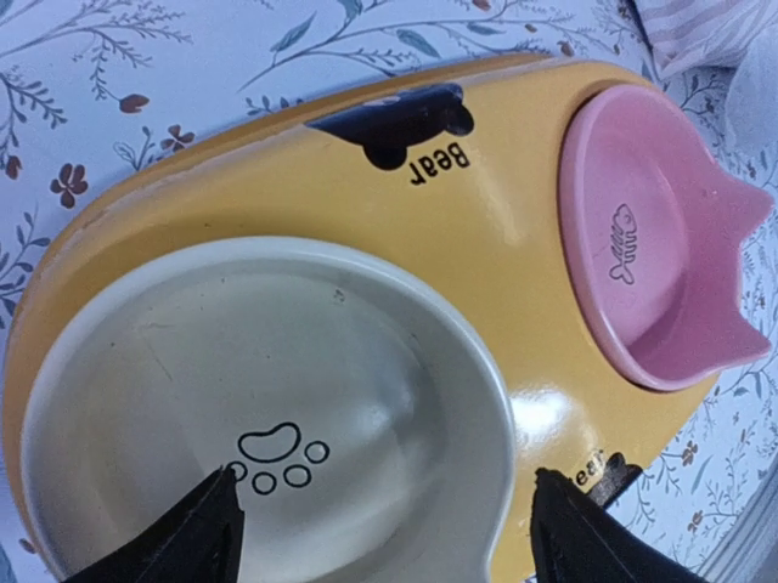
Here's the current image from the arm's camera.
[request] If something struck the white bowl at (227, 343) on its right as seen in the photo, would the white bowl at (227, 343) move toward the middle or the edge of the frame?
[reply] The edge
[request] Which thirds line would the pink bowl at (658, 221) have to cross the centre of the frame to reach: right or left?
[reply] Left
